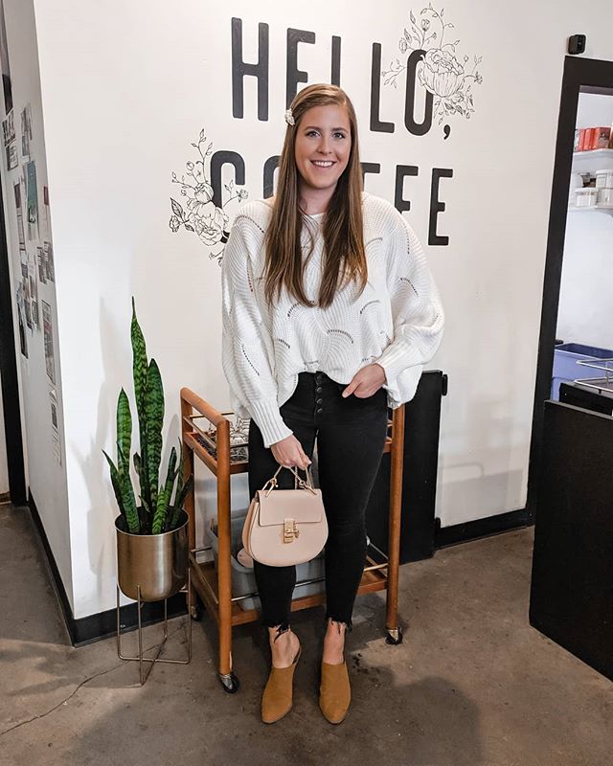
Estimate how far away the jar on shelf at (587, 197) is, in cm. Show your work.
Edges: (573, 197), (597, 197)
Physical size ≈ 13.7 cm
Size in pixels = 597 - 573 = 24 px
Focal length ≈ 670 px
Distance from the camera = focal length · physical size / size in pixels = 670 · 13.7 / 24 = 382.5 cm
